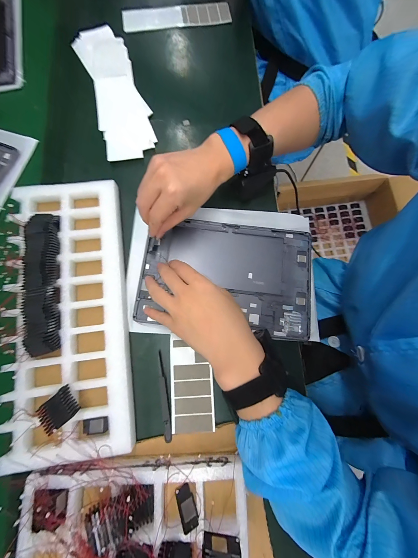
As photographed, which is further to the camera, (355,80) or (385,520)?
(355,80)

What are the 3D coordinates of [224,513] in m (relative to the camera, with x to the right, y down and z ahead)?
(0.019, 0.279, 0.261)

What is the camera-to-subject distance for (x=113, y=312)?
0.30 metres

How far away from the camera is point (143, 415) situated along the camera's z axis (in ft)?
0.97

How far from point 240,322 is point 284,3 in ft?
1.94

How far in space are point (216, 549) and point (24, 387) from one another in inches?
11.16

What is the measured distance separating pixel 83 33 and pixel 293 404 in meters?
0.70

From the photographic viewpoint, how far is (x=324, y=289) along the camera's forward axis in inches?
16.45

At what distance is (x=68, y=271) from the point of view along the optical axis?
1.016 feet

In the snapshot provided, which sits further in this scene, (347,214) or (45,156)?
(347,214)

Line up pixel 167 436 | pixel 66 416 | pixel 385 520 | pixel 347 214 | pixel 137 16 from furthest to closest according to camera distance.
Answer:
pixel 347 214 > pixel 137 16 > pixel 167 436 > pixel 66 416 > pixel 385 520

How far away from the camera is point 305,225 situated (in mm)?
354

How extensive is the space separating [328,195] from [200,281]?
0.85 m

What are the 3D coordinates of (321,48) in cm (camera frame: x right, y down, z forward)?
(22.9, -46.6, 44.0)

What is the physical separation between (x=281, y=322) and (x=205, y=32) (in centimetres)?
57.3

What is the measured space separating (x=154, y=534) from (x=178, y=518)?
2.9 centimetres

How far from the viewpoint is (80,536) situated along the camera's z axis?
0.757 feet

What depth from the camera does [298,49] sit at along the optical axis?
457 millimetres

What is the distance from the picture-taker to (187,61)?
43.1 cm

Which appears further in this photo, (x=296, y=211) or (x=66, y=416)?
(x=296, y=211)

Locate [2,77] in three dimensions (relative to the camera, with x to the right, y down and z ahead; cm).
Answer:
(-38.1, -37.2, 40.3)

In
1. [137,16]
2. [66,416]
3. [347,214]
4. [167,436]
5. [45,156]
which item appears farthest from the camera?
[347,214]

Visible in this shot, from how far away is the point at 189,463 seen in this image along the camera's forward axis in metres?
0.27
